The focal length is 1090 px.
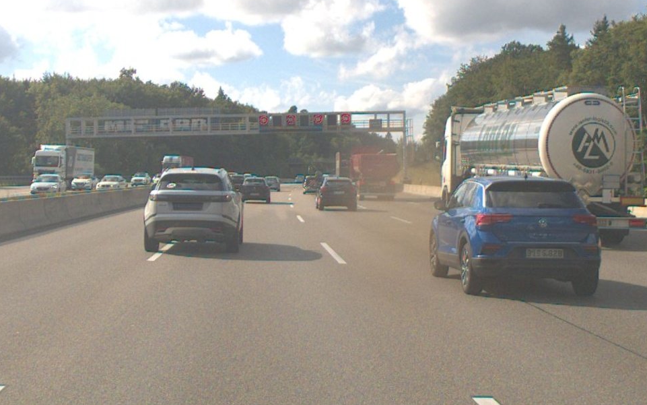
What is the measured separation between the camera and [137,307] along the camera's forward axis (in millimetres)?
12567

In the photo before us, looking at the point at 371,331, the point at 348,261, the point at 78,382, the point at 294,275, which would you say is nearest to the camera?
the point at 78,382

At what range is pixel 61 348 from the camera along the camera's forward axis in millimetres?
9591

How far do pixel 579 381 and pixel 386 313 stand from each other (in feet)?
13.9

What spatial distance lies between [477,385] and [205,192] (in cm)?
1217

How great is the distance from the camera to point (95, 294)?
45.4 ft

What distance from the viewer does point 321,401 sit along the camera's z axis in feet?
24.7

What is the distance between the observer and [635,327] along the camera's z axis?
11489 mm

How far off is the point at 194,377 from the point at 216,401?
33.7 inches

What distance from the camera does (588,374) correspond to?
8654mm

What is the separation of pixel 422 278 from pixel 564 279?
3820mm

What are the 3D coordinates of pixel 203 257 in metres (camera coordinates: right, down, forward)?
(-2.21, 0.98, 20.06)

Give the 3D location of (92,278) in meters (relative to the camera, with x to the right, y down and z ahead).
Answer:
(-3.40, 1.07, 15.92)

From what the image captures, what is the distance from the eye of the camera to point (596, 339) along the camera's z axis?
10.5 metres

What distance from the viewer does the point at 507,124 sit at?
30004mm

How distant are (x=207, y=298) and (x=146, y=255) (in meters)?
7.06

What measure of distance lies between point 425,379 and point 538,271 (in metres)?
4.92

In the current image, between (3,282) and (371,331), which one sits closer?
(371,331)

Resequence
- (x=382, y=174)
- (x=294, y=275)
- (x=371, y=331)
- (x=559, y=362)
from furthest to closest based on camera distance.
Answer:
(x=382, y=174) > (x=294, y=275) > (x=371, y=331) > (x=559, y=362)

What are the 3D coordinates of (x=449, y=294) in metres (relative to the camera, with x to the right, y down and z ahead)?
(1.69, 1.17, 14.71)

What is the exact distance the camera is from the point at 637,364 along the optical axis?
9.23 metres

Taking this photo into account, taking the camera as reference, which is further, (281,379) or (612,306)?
(612,306)

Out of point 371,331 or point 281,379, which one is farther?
point 371,331
